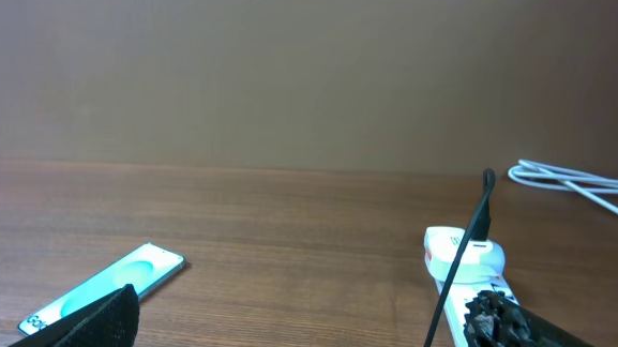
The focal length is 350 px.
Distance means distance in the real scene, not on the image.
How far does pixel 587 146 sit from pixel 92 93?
2.786ft

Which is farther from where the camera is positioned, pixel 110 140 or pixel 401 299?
pixel 110 140

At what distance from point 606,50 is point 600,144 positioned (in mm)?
150

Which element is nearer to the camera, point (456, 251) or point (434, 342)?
point (434, 342)

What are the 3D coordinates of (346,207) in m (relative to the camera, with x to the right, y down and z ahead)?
(0.054, 0.049, 0.507)

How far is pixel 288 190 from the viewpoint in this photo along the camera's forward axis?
0.556 m

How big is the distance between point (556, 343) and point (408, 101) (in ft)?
1.766

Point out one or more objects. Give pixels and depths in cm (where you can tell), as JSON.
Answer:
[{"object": "cable", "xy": [449, 281]}, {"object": "socket", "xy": [464, 262], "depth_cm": 32.2}]

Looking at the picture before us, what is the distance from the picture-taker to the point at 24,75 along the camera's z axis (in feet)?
1.975

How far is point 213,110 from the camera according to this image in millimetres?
602

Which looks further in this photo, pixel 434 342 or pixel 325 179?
pixel 325 179

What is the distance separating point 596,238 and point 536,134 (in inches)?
7.88

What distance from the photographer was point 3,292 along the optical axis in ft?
1.130

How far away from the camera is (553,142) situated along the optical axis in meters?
0.578

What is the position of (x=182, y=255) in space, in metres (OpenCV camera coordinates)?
(-0.148, 0.096, 0.402)

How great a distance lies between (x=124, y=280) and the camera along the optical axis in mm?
352

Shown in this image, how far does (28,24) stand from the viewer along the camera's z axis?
56.5 cm

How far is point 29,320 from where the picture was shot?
305 mm
